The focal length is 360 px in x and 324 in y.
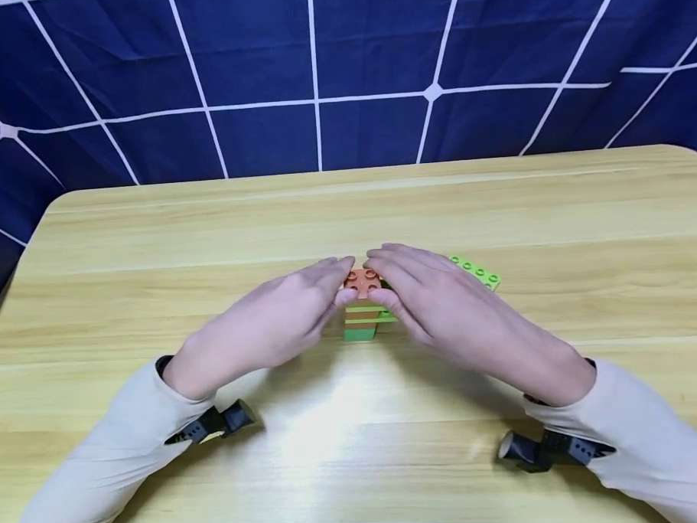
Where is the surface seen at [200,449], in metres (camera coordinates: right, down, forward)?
(-0.145, 0.206, 0.331)

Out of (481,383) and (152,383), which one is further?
(481,383)

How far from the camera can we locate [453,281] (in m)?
0.286

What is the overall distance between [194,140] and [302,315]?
408mm

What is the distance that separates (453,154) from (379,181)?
13.0 centimetres

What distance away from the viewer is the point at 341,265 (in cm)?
31.3

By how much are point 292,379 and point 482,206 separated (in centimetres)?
34.7

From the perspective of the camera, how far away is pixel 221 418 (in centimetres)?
27.6

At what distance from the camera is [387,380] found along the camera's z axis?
386mm

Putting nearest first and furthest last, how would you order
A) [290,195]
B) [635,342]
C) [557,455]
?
[557,455] → [635,342] → [290,195]

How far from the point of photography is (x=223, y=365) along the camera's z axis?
24.5 cm

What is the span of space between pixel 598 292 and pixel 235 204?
46.7cm

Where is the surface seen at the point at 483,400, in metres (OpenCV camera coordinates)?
(0.133, 0.155, 0.379)

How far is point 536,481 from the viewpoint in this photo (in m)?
0.337

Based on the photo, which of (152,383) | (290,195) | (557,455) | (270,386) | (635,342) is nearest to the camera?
(152,383)

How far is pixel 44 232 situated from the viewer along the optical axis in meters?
0.481

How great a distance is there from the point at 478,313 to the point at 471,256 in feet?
0.675

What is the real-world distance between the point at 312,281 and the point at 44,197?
21.64 inches

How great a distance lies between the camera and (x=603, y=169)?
0.586 meters

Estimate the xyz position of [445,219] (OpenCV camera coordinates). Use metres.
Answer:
(0.123, -0.059, 0.486)

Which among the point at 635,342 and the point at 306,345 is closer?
the point at 306,345

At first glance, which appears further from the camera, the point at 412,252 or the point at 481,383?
the point at 481,383

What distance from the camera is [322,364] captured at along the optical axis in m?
0.388
